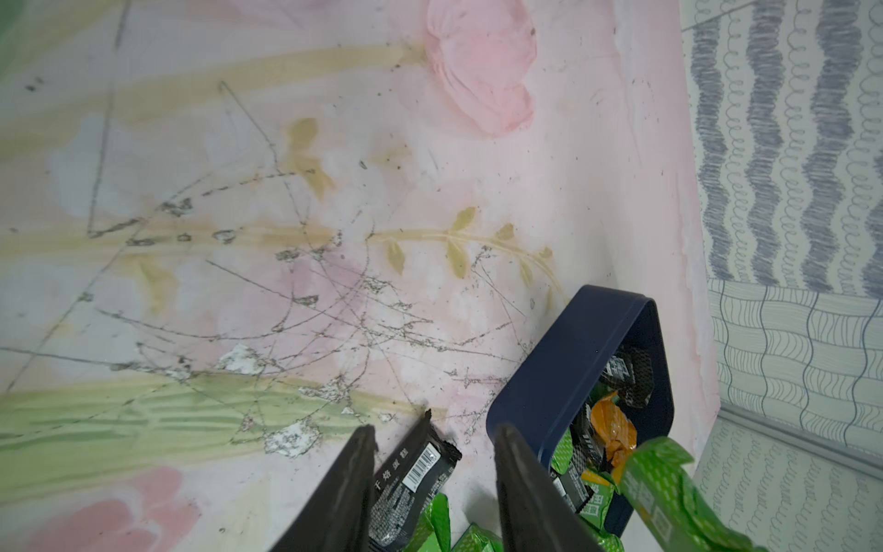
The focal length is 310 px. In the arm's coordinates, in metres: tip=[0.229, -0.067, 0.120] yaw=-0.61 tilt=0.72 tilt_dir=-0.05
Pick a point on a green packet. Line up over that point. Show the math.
Green packet: pixel (660, 491)
Spot straight below the gripper: (328, 346)
Offset right in the picture ≈ 0.109 m
Offset up in the picture ≈ -0.051 m
Picture right, in the arm's axes = (cos(yaw), sin(yaw)) = (cos(-0.61), sin(-0.61)) = (0.820, -0.573)
Picture up, in the arm's axes = (-sin(yaw), cos(yaw)) = (0.573, 0.820)
Move = offset right * picture right + offset up * picture up = 0.109 * (0.820, -0.573) + (-0.051) * (0.573, 0.820) = (0.060, -0.104) m
New position = tip + move = (0.229, -0.067) + (0.060, -0.104) = (0.289, -0.171) m
Length of the move = sqrt(0.060^2 + (-0.104)^2) = 0.120 m
Lined up to begin with (within 0.02 m)? 0.120 >= 0.02, so no
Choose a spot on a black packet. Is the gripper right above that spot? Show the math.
Black packet: pixel (415, 470)
Spot straight below the gripper: (328, 346)
Offset right in the picture ≈ 0.047 m
Offset up in the picture ≈ -0.083 m
Picture right, in the arm's axes = (cos(yaw), sin(yaw)) = (cos(-0.61), sin(-0.61)) = (0.820, -0.573)
Picture up, in the arm's axes = (-sin(yaw), cos(yaw)) = (0.573, 0.820)
Move = offset right * picture right + offset up * picture up = 0.047 * (0.820, -0.573) + (-0.083) * (0.573, 0.820) = (-0.009, -0.095) m
New position = tip + move = (0.229, -0.067) + (-0.009, -0.095) = (0.220, -0.162) m
Length of the move = sqrt((-0.009)^2 + (-0.095)^2) = 0.095 m
Lined up (within 0.02 m)? 0.095 >= 0.02, so no
